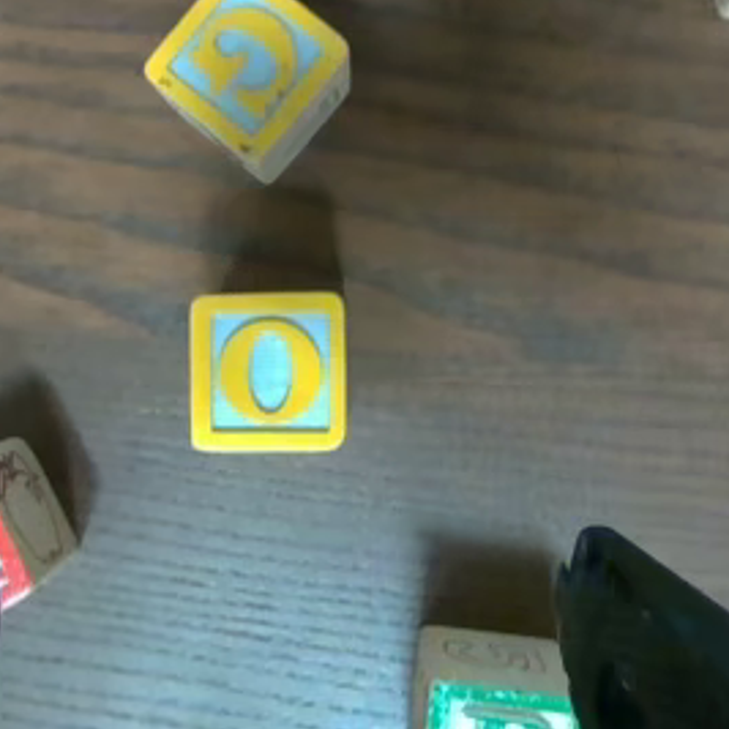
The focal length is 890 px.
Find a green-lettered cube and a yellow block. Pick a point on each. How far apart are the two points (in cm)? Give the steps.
Green-lettered cube: at (492, 711), depth ≈ 16.1 cm
Yellow block: at (285, 419), depth ≈ 16.8 cm
Difference across the image ≈ 6.5 cm
Depth difference = 16.8 - 16.1 = 0.7 cm
Straight-line distance = sqrt(difference across the image^2 + depth difference^2) = sqrt(6.5^2 + 0.7^2) = 6.5 cm
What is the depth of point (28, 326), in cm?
20.5
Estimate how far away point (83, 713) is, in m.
0.198
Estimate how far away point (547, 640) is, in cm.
19.0
